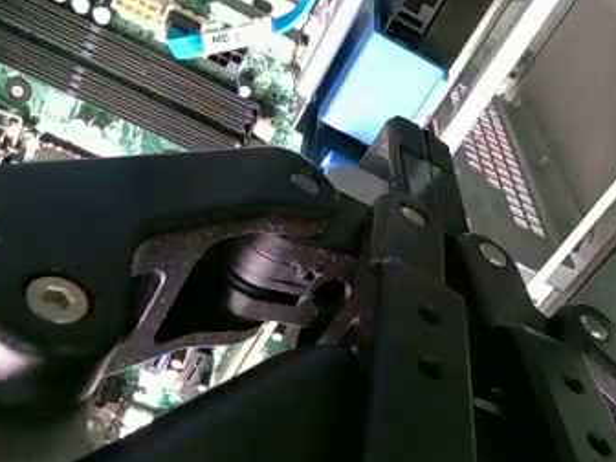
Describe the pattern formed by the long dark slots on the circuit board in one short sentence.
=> The slots form a pattern of closely spaced parallel stripes.
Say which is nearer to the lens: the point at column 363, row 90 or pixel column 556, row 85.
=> the point at column 363, row 90
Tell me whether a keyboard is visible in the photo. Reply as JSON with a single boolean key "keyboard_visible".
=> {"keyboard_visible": true}
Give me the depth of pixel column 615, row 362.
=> approx. 11.1 cm
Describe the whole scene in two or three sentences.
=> A black mechanical gripper with visible metal screws fills much of the foreground. Behind it is a green circuit board with long dark slots and small electronic components, next to a bright blue part. On the right, a dark laptop-like device with a keyboard can be seen beyond a pale metal bar.
